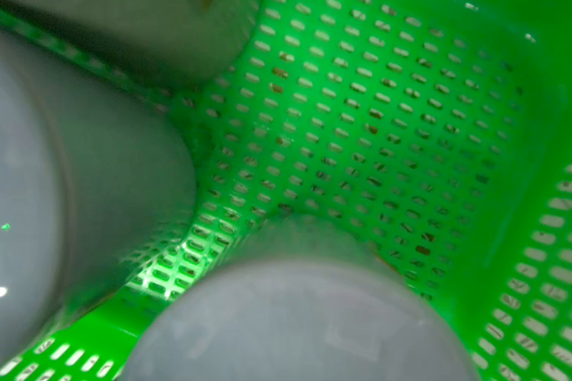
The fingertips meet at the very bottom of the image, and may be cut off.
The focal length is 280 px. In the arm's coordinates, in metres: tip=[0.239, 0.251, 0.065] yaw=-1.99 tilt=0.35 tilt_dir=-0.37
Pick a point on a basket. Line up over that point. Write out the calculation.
Basket: at (465, 116)
Spot straight below the gripper: (289, 313)
Offset right in the picture ≈ 0.082 m
Offset up in the picture ≈ 0.092 m
Picture right, in the arm's axes = (cos(yaw), sin(yaw)) = (cos(-1.99), sin(-1.99)) = (-0.407, -0.913)
Picture up, in the arm's axes = (-sin(yaw), cos(yaw)) = (0.913, -0.407)
Move = offset right · picture right + offset up · picture up = 0.082 · (-0.407, -0.913) + 0.092 · (0.913, -0.407) = (0.051, -0.112) m
Goal = tip + move = (0.239, 0.251) + (0.051, -0.112) = (0.290, 0.139) m
Distance to move = √(0.051² + (-0.112)²) = 0.123 m
Lined up before moving (within 0.02 m)? 0.123 ≥ 0.02, so no
